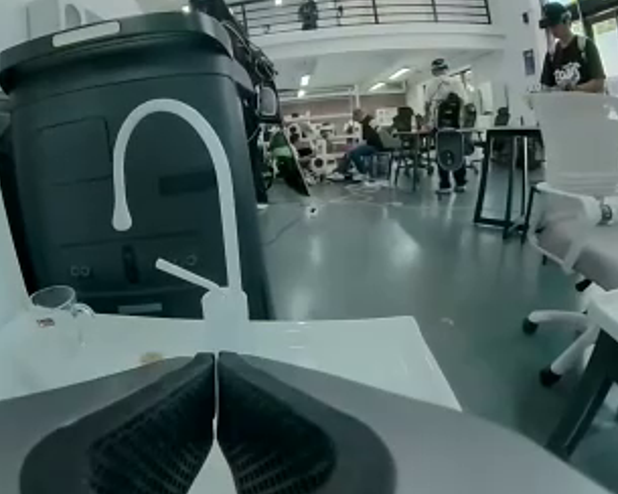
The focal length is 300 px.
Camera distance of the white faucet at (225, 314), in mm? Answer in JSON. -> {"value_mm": 368}
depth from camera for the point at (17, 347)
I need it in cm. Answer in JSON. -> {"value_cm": 35.7}
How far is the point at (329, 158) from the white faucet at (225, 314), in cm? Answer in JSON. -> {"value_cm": 439.4}
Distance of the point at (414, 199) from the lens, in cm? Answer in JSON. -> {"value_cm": 338.9}
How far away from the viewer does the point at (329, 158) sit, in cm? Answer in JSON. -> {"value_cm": 451.7}
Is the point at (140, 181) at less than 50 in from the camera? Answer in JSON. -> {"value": true}
